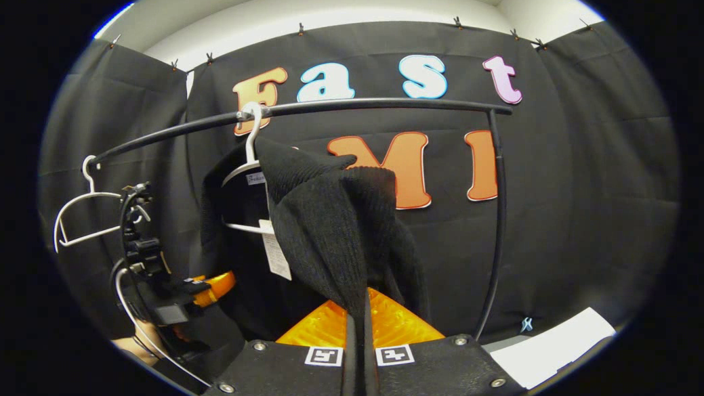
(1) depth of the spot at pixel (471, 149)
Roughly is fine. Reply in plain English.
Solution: The spot at pixel (471, 149) sits 0.79 metres from the camera.
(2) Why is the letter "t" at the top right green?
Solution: The letter "t" isn't green; it's a pinkish-purple color.
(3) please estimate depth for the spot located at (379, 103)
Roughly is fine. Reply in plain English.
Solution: Relative to the camera, the spot located at (379, 103) sits at a depth of 0.30 metres.
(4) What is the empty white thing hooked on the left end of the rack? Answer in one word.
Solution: Hanger
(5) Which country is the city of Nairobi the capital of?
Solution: Nairobi is the capital of Kenya.
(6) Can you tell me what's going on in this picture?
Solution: A fisheye view shows a dark knitted garment on a clothes rack in front of a black backdrop with colorful cut-out letters, with orange-tipped gripper parts in the foreground and at the left.
